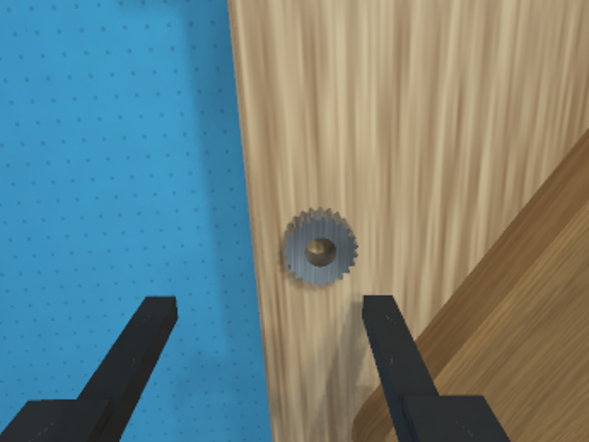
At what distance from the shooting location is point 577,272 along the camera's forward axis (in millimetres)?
178

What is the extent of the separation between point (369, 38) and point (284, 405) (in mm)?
187

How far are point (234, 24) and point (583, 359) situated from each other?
0.777ft

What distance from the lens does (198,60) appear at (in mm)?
735

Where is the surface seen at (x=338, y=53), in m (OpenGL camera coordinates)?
(0.018, 0.068, -0.143)

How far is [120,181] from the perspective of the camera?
0.822m

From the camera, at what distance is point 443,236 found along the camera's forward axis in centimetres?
17.3

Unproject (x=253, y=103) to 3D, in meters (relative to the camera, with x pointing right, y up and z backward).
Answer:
(-0.017, 0.049, -0.149)

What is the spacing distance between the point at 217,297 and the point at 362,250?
2.657ft

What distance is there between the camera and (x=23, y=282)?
905 millimetres

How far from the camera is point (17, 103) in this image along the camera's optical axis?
2.485 feet

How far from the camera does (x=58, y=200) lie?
2.737 feet

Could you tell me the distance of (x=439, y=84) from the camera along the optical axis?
0.486 ft
